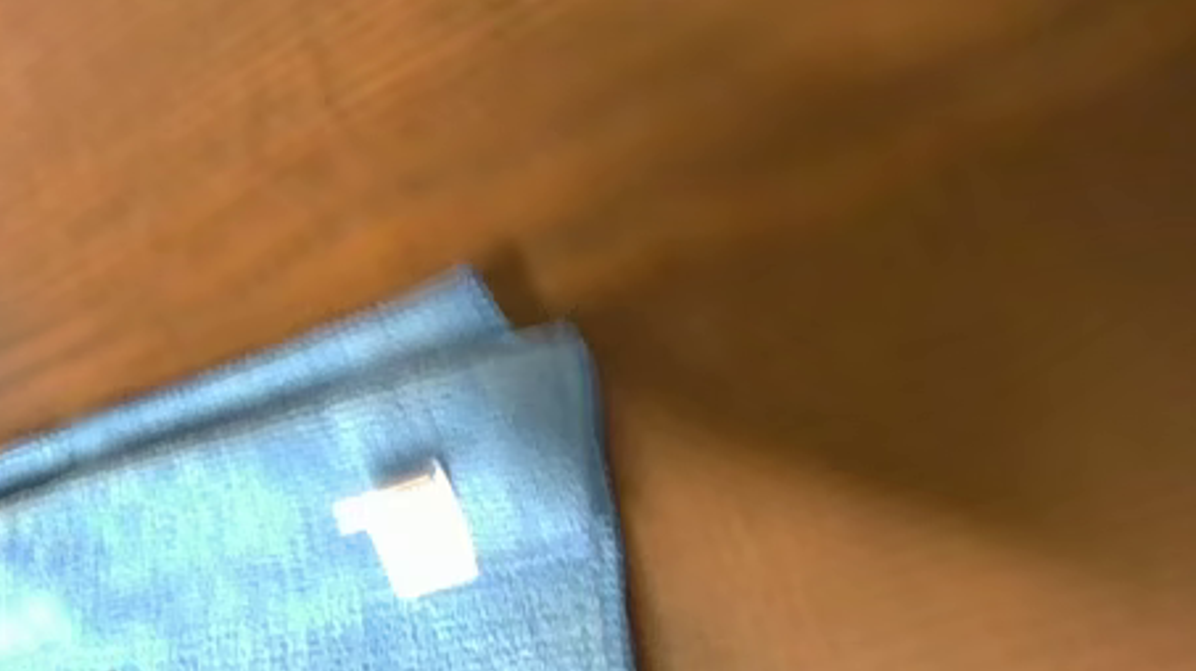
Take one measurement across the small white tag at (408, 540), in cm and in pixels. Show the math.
Physical size ≈ 2.7 cm
Edges: (387, 487), (430, 592)
Apparent size = √((430 - 387)² + (592 - 487)²) = 113 px
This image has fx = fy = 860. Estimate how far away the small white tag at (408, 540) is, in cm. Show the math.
Depth = focal length · physical size / apparent size = 860 · 2.7 / 113 = 20.5 cm
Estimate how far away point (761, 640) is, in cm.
16.9
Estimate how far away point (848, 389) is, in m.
0.167
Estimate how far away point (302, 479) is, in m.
0.194
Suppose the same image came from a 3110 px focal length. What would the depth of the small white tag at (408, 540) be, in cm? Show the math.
Depth = focal length · physical size / apparent size = 3110 · 2.7 / 113 = 74.3 cm
